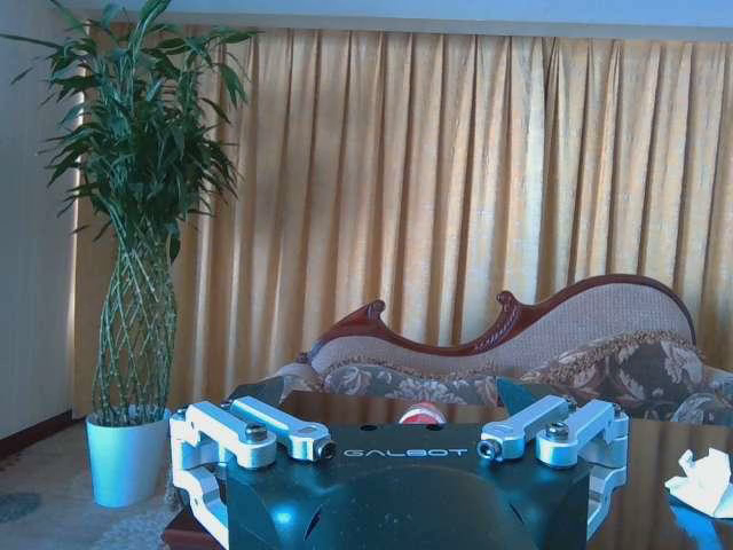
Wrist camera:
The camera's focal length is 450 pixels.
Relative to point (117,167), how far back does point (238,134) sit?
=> 78 cm, approximately.
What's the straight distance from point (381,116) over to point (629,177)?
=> ~141 cm
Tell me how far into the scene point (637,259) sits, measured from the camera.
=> Depth: 248 cm.
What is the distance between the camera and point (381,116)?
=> That's 253 cm.
